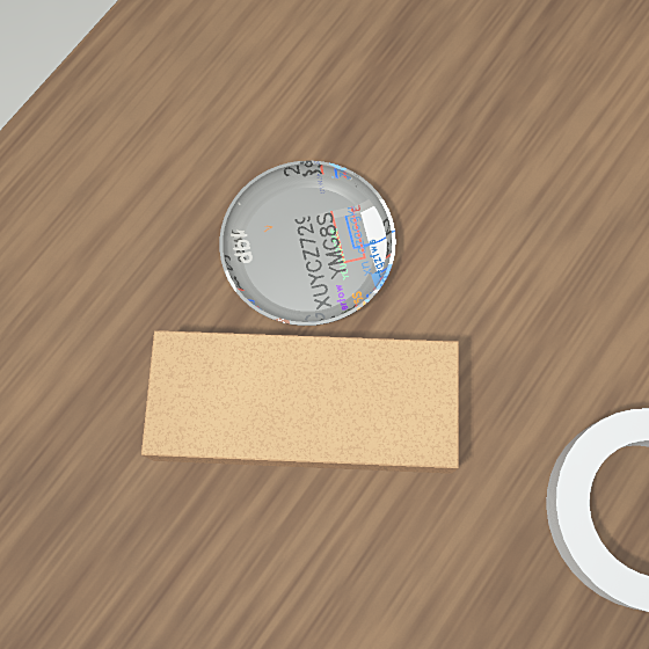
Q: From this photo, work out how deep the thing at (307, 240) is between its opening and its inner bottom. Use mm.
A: 13
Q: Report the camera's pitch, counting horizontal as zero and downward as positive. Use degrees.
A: 74
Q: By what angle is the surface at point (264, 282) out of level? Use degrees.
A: 0
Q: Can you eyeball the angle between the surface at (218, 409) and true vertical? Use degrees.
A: 90
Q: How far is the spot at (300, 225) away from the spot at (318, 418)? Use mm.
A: 136
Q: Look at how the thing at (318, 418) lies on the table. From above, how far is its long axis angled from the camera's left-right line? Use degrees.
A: 3
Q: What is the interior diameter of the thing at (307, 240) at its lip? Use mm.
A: 108
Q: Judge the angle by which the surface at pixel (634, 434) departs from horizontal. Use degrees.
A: 0
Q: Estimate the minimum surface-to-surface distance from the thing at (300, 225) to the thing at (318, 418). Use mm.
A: 11
